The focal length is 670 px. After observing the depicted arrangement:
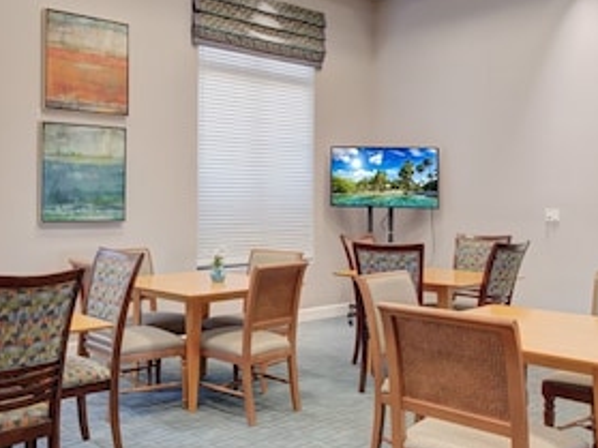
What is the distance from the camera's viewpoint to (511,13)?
714cm

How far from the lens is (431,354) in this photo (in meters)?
2.40

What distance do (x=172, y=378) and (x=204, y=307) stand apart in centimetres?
102

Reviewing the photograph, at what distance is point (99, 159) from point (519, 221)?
424 centimetres

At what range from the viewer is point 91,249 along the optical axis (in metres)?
5.28

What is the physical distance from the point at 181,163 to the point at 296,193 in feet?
5.33

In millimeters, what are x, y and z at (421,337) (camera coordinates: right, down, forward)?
(391, 381, 2407)

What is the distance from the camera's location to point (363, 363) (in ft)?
16.3

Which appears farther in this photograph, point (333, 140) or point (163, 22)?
point (333, 140)

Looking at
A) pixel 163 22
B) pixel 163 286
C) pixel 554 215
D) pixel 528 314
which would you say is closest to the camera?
pixel 528 314

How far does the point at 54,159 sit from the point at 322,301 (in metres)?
3.58

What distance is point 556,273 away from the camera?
695 cm

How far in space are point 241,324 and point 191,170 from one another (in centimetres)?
213

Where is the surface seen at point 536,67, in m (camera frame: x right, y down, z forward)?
(2.22, -1.53, 7.00)

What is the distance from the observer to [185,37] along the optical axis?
19.7 ft

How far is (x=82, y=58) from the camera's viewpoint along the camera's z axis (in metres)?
5.14

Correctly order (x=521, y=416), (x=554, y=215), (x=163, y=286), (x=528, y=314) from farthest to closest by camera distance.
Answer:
(x=554, y=215)
(x=163, y=286)
(x=528, y=314)
(x=521, y=416)

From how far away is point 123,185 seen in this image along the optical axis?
5.49m

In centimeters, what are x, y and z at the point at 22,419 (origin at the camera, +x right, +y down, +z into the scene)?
(-107, 76, 245)

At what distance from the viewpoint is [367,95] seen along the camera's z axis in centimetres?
808

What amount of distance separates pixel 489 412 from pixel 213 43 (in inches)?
187

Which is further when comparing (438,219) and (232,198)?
(438,219)

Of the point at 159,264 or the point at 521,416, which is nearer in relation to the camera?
the point at 521,416
